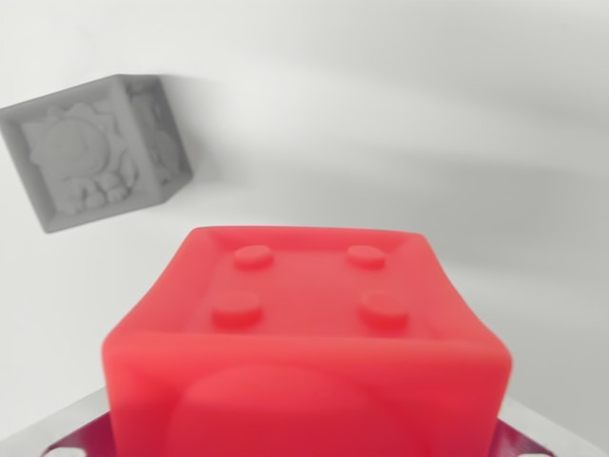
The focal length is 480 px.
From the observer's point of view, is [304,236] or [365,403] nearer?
[365,403]

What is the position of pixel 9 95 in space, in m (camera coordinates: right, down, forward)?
(-0.152, -0.068, 0.244)

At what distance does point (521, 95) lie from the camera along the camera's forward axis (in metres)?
0.24

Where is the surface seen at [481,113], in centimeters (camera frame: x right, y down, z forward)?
(8.6, -5.9, 24.5)

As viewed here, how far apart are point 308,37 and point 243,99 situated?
4.4cm

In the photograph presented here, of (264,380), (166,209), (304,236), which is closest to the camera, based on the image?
(264,380)

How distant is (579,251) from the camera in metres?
0.27

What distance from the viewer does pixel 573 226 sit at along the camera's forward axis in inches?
10.29

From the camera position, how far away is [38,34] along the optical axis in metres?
0.24

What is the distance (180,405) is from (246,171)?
19.4 centimetres

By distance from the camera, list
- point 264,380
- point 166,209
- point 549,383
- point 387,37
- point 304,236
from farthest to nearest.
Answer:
point 549,383, point 166,209, point 387,37, point 304,236, point 264,380

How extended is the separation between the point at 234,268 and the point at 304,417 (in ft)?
0.10

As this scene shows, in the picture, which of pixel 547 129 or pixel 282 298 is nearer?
pixel 282 298

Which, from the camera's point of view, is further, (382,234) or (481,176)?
(481,176)

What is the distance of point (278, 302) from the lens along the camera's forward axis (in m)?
0.08

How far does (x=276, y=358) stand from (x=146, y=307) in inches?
0.87

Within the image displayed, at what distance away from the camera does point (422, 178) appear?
25.5 centimetres

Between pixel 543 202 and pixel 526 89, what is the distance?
2.35 inches

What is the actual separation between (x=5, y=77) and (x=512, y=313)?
297mm

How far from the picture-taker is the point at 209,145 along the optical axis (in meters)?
0.25

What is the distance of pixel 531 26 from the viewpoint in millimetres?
233

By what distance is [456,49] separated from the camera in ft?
0.78

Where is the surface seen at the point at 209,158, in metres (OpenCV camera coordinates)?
(-0.053, -0.037, 0.252)
